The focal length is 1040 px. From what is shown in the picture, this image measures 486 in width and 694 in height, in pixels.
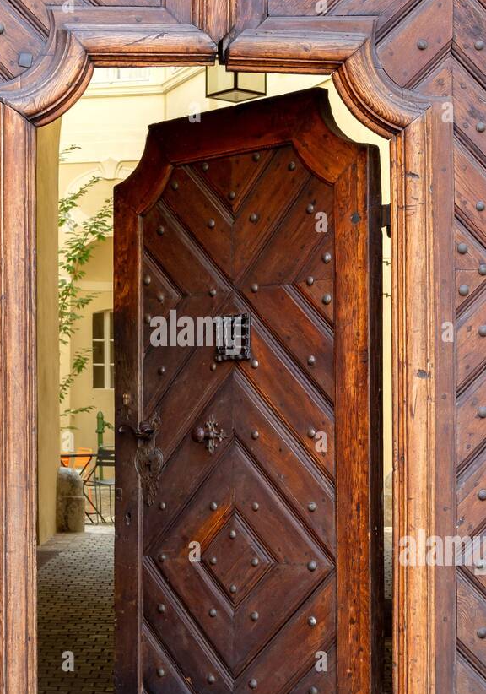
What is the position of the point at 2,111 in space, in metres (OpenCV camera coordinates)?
(-0.77, -0.75, 3.30)

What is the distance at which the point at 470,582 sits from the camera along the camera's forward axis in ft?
11.2

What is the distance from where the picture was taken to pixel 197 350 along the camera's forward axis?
394cm

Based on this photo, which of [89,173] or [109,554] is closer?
[109,554]

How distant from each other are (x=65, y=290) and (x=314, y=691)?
9.77m

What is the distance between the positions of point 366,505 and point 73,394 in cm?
1468

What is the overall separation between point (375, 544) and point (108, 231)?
37.7 ft

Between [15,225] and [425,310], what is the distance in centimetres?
135

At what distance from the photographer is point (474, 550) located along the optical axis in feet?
11.3

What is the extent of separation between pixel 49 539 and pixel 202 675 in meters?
6.99

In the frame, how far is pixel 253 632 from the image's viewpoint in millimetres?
3770

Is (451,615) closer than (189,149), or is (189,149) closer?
(451,615)

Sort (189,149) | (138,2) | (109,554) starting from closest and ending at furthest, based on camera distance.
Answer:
1. (138,2)
2. (189,149)
3. (109,554)

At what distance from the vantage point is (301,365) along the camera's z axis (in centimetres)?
371

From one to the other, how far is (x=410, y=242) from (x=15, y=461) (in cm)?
146

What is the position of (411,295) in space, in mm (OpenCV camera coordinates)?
(547, -168, 3405)

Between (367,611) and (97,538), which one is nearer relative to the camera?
(367,611)

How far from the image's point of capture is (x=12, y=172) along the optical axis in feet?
10.8

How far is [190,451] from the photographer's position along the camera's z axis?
3.94 meters

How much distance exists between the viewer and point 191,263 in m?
3.97

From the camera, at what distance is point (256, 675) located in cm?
376

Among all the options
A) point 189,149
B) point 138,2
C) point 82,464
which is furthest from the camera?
point 82,464

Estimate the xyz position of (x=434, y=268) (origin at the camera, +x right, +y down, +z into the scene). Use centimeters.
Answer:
(62, -26, 342)
